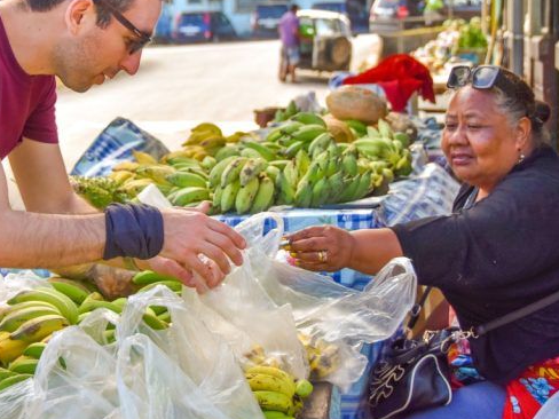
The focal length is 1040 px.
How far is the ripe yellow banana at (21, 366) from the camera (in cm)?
289.5
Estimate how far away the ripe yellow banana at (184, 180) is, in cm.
564.5
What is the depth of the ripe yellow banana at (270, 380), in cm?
285.4
